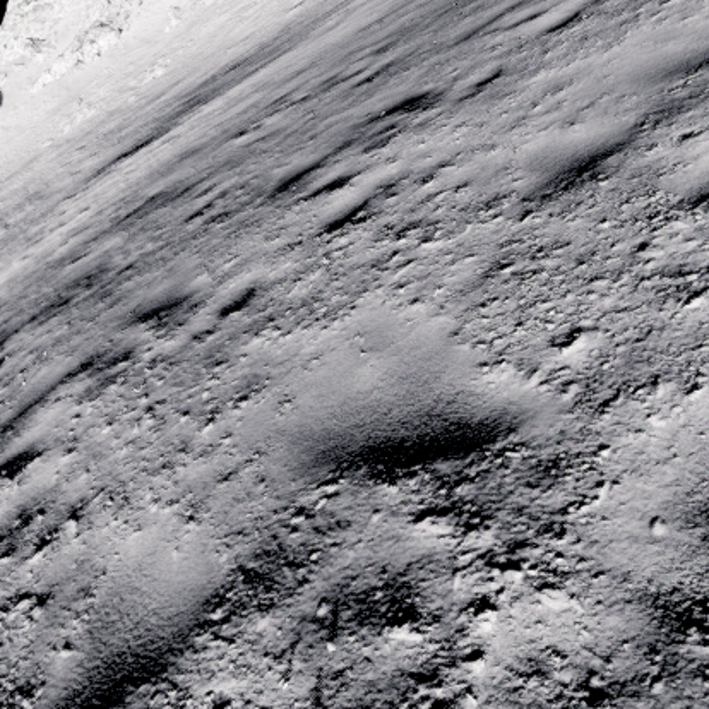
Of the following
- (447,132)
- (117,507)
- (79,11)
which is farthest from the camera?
(79,11)

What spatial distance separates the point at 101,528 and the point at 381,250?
2.78 metres

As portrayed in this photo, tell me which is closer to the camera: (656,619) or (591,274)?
(656,619)

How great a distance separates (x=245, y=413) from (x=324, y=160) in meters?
4.46

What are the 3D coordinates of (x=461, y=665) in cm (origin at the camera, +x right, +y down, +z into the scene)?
(36, 103, 199)

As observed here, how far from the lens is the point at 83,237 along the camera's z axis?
13234mm

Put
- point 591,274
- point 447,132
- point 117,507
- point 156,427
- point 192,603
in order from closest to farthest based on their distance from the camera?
1. point 192,603
2. point 591,274
3. point 117,507
4. point 156,427
5. point 447,132

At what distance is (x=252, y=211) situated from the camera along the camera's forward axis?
695 centimetres

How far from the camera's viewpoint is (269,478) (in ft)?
10.2

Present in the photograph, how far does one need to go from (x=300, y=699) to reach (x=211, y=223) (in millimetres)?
6552

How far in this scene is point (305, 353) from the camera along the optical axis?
3854 millimetres

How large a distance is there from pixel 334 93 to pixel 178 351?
7.42 meters

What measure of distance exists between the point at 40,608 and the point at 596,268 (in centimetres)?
369

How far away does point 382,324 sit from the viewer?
3.65 metres

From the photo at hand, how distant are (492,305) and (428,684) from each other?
1.95 m

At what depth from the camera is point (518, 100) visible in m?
5.36

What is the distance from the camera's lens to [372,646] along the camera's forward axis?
2.18 metres

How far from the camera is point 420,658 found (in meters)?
2.07

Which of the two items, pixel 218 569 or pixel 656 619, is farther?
pixel 218 569

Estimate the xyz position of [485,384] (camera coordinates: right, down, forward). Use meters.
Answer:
(0.66, 0.13, 2.82)

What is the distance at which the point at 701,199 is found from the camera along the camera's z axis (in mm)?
3041

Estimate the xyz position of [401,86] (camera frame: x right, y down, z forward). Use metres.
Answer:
(0.72, -4.12, 7.95)
